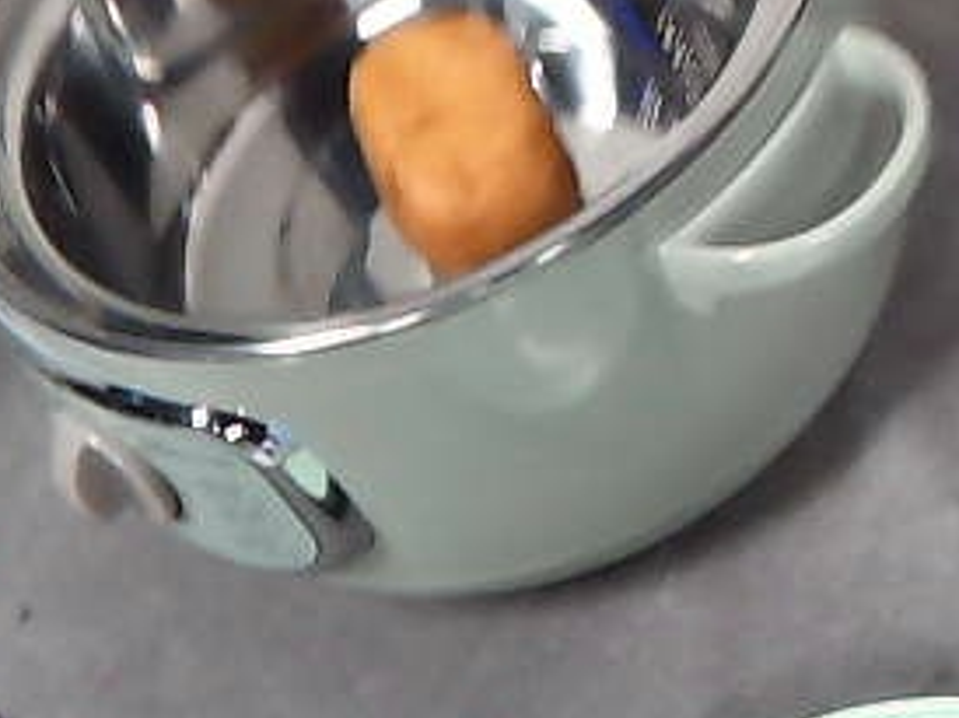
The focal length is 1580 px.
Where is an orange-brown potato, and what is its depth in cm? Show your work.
Location: (474, 173)
Endpoints: (371, 178), (535, 101)
Apparent size = sqrt((535 - 371)^2 + (178 - 101)^2) = 181 px
True size: about 5.0 cm
Distance = focal length * true size / apparent size = 1580 * 5.0 / 181 = 43.6 cm
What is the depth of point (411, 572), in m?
0.398
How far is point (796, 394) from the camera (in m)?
0.394
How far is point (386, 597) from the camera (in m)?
0.454
